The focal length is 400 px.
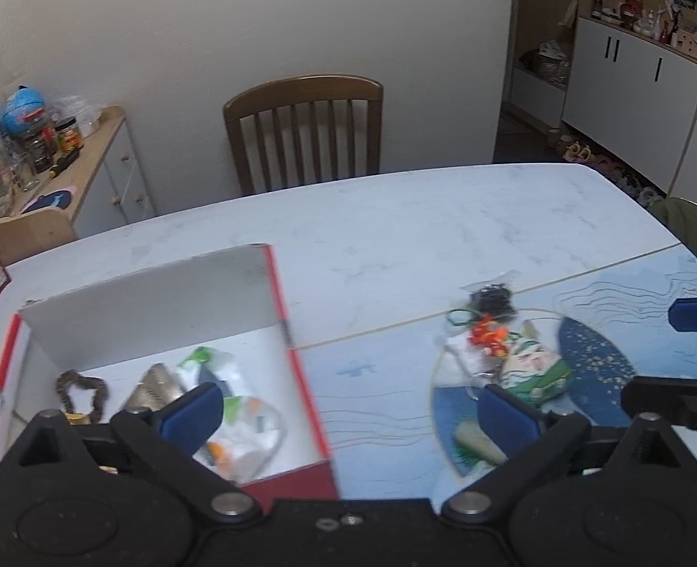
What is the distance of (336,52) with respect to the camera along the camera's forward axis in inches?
41.80

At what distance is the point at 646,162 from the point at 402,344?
2279mm

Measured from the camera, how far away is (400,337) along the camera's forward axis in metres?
0.409

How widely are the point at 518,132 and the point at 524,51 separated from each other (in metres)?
0.723

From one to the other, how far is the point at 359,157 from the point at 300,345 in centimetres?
94.0

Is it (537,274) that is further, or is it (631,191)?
(631,191)

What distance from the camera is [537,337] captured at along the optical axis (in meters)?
0.400

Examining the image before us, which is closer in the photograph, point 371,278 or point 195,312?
point 195,312

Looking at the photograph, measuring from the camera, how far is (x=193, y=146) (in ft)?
3.682

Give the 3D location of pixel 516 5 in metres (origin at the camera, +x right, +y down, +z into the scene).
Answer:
(1.251, -2.103, 2.314)

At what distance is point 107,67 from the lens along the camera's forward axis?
861 mm

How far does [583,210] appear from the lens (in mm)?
575

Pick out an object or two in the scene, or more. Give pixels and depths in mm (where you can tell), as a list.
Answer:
- red box (302, 395)
- chair (302, 132): 1140 mm

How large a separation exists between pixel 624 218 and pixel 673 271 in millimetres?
132

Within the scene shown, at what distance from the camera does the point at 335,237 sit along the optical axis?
0.529 meters

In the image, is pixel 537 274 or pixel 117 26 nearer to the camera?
pixel 537 274

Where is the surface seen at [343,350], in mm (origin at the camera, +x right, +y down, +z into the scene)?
(-5, 67, 399)

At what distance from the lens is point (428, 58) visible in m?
1.146
